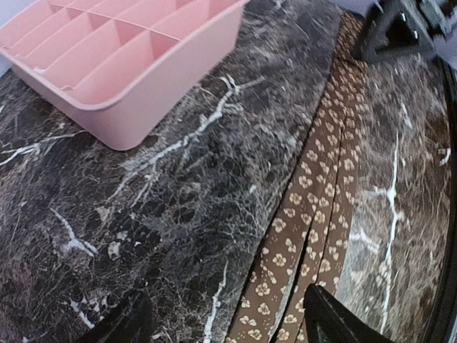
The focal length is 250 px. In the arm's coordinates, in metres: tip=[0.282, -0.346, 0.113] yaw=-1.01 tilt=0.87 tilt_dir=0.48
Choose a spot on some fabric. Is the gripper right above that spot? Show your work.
Fabric: at (302, 253)
Spot straight below the gripper: (215, 293)
Error right in the picture ≈ 0.076 m
Error up in the picture ≈ 0.031 m
Picture right, in the arm's axes = (cos(yaw), sin(yaw)) = (cos(-1.01), sin(-1.01)) = (0.532, -0.847)
Picture up, in the arm's axes = (-sin(yaw), cos(yaw)) = (0.847, 0.532)
Move = error right × picture right + error up × picture up = 0.076 × (0.532, -0.847) + 0.031 × (0.847, 0.532) = (0.067, -0.048) m
Goal = tip + move = (0.282, -0.346) + (0.067, -0.048) = (0.349, -0.394) m
Distance to move = √(0.067² + (-0.048)²) = 0.082 m
Lined up (within 0.02 m)? 0.082 ≥ 0.02, so no
